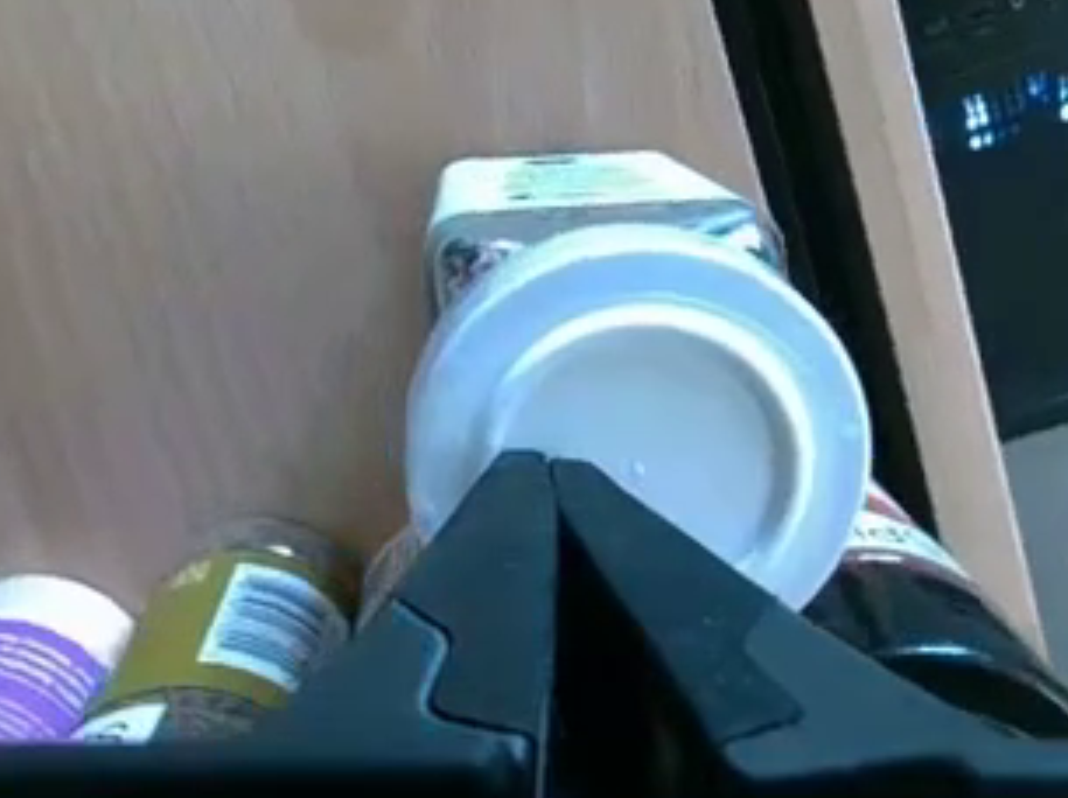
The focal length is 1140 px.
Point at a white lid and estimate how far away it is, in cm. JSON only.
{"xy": [635, 355], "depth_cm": 10.6}
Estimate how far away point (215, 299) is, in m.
0.210
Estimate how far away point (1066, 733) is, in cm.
11.4
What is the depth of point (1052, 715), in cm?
11.4
